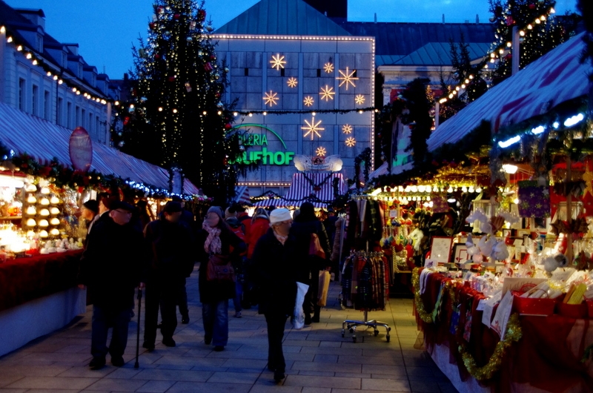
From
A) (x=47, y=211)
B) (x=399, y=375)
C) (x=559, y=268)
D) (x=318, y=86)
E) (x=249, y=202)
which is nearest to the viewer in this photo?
(x=559, y=268)

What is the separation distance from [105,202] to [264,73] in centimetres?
3404

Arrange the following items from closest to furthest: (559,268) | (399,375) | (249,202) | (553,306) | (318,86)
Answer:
(553,306) < (559,268) < (399,375) < (249,202) < (318,86)

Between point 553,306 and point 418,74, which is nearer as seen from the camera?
point 553,306

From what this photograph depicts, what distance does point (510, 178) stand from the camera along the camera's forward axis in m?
9.34

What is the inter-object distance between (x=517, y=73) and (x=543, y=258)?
4127mm

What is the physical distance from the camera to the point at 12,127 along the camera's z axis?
32.1ft

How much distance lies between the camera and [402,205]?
1911 centimetres

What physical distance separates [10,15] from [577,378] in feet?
101

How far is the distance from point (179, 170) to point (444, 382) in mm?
14936

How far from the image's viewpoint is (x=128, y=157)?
16.9m

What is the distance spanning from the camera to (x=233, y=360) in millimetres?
7285

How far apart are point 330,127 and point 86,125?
14588 mm

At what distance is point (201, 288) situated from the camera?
25.8 ft

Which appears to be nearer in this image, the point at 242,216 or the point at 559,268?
the point at 559,268

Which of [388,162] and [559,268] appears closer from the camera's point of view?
[559,268]

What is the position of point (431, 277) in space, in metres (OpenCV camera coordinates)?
(1.51, 0.91, 7.50)

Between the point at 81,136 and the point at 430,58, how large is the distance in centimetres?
3742

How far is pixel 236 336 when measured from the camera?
8.82 m

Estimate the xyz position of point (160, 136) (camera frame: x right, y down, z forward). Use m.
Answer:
(-4.60, -2.02, 22.59)

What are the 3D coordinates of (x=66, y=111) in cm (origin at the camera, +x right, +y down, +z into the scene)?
(-1193, -440, 3466)

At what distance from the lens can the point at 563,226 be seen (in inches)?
233

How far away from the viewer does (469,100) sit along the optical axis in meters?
21.1
